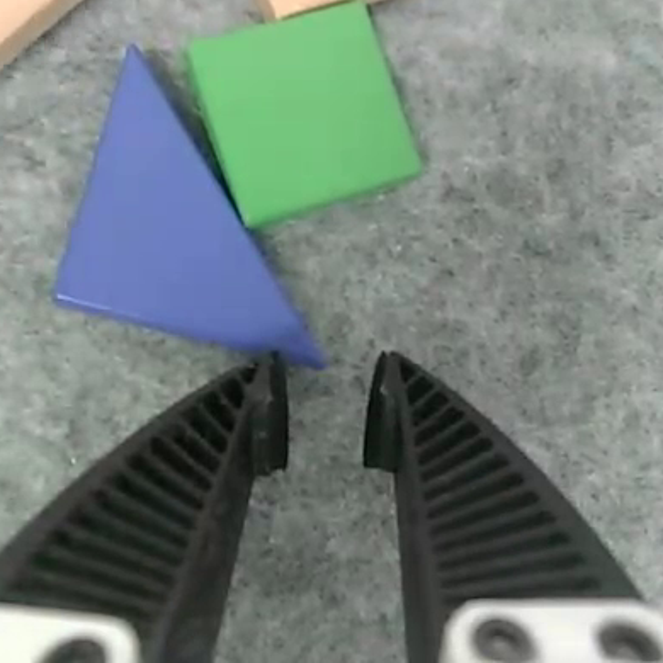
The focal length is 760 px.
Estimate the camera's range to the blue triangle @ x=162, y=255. Estimated at 13.4 cm.
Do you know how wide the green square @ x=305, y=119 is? Something like 3.7 cm.
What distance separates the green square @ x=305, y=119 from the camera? Around 14.3 cm.
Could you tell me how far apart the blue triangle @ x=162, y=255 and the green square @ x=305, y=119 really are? That's roughly 3.6 cm.
